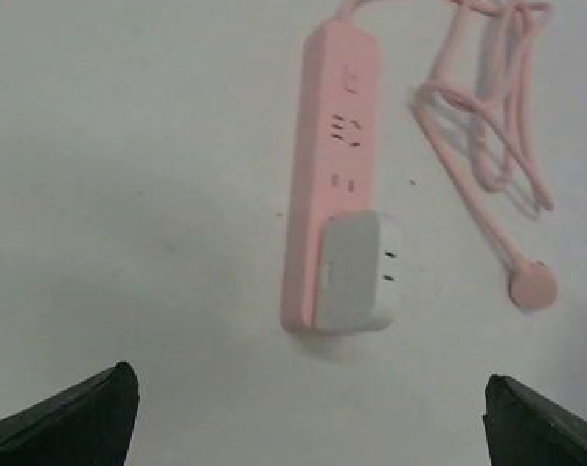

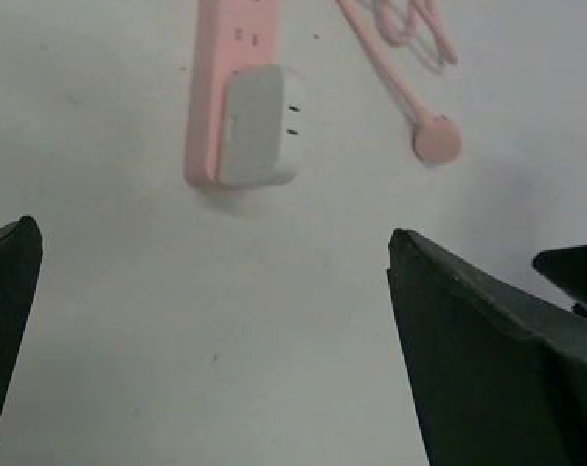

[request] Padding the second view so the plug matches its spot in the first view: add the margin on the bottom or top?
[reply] top
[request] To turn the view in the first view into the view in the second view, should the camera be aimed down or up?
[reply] down
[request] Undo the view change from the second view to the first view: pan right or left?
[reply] right
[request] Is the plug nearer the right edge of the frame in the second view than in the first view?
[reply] no
